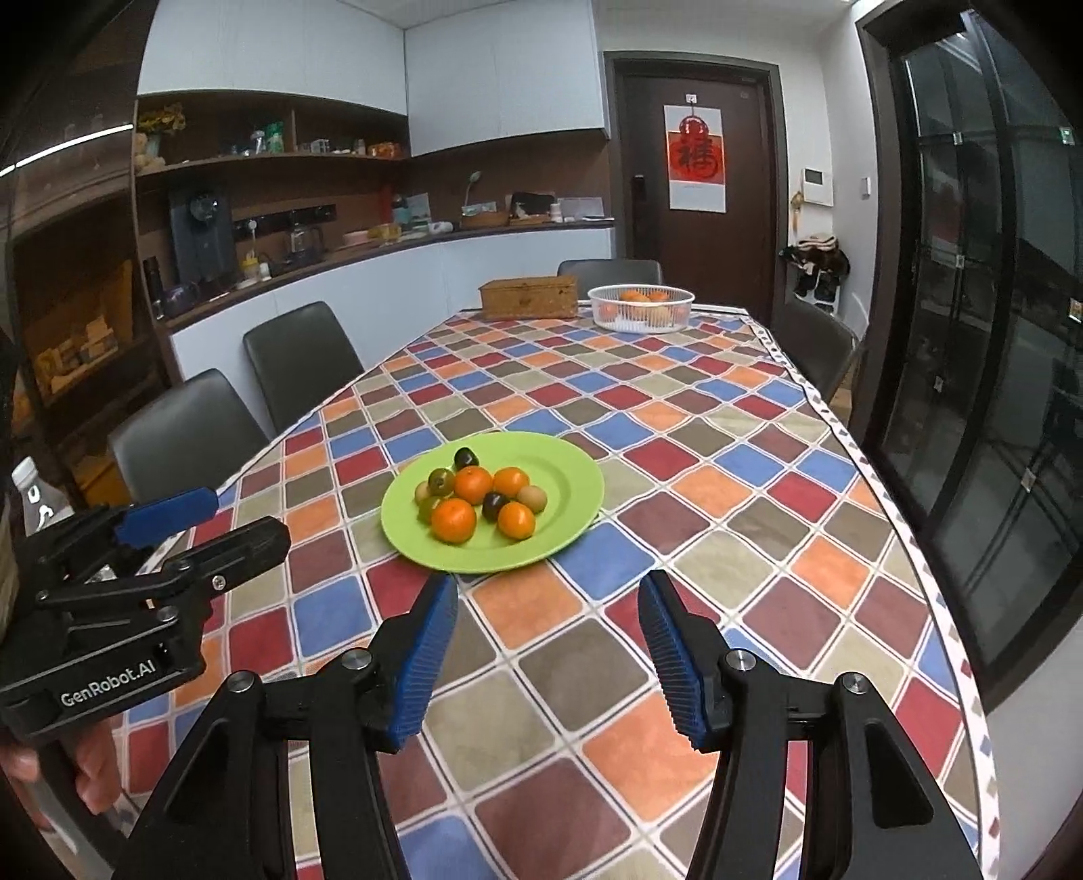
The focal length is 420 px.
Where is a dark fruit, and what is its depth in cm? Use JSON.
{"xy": [491, 506], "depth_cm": 37.1}
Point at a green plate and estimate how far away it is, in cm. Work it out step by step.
Position in the image: (573, 484)
Edge pixels: (382, 524), (603, 480)
Apparent span = sqrt((603 - 382)^2 + (524 - 480)^2) = 225 px
Physical span ≈ 21.5 cm
Depth = focal length * physical span / apparent span = 420 * 21.5 / 225 = 40.1 cm
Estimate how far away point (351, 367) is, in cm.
122.1
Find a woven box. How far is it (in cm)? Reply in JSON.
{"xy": [513, 298], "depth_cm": 102.4}
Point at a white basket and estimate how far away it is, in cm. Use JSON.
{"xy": [663, 316], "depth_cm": 84.7}
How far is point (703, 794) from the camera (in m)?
0.172
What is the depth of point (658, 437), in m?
0.499
